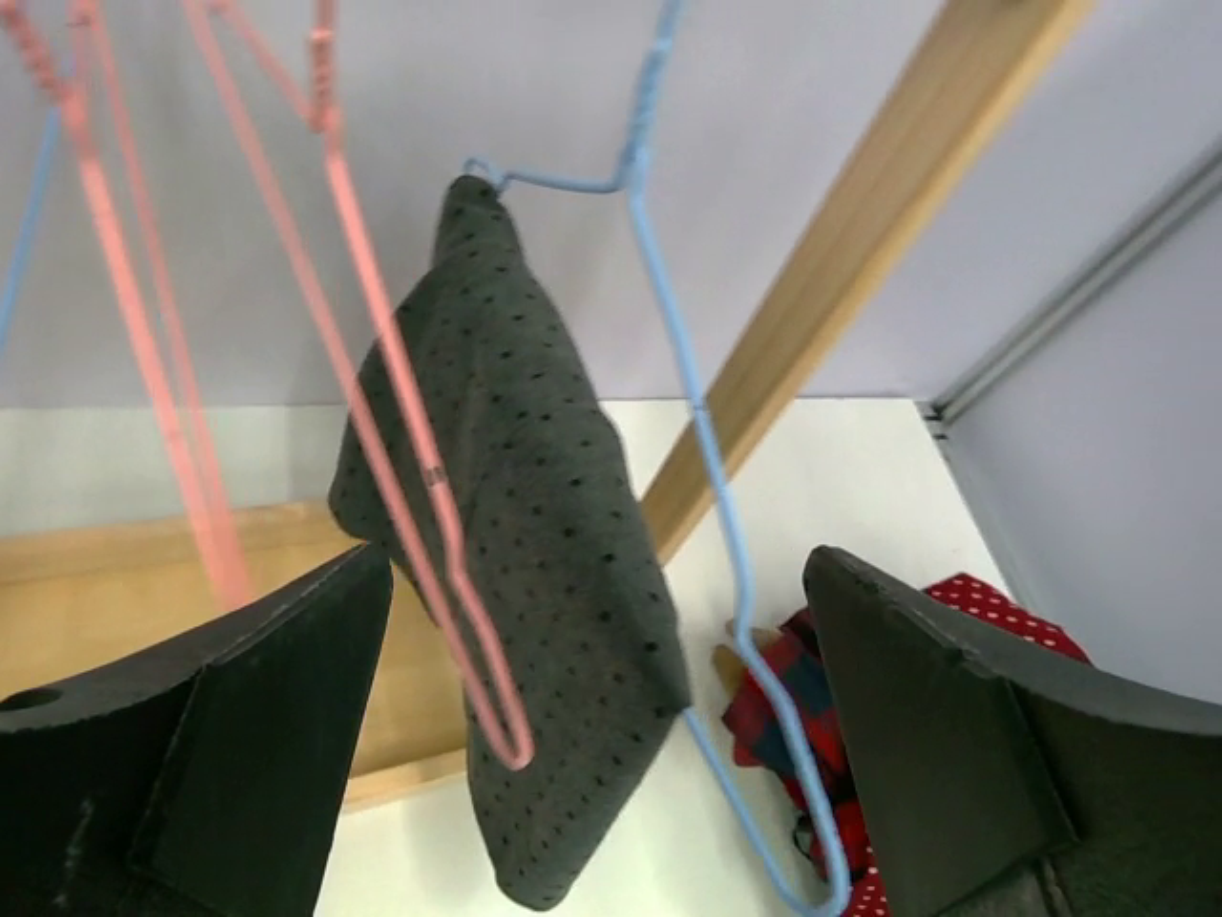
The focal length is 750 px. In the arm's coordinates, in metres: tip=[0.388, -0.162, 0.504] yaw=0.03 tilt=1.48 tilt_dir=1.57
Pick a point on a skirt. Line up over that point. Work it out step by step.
Skirt: pixel (514, 556)
Spot straight below the gripper: (404, 859)
Offset right in the picture ≈ 0.006 m
Offset up in the picture ≈ 0.081 m
Picture right, in the arm's axes = (cos(yaw), sin(yaw)) = (cos(0.03), sin(0.03)) = (1.000, 0.030)
Picture up, in the arm's axes = (-sin(yaw), cos(yaw)) = (-0.030, 1.000)
Move = offset right · picture right + offset up · picture up = 0.006 · (1.000, 0.030) + 0.081 · (-0.030, 1.000) = (0.004, 0.081) m
Target = tip + move = (0.388, -0.162) + (0.004, 0.081) = (0.392, -0.081) m
Length of the move = √(0.004² + 0.081²) = 0.081 m
Already lined up (within 0.02 m)? 0.081 ≥ 0.02, so no
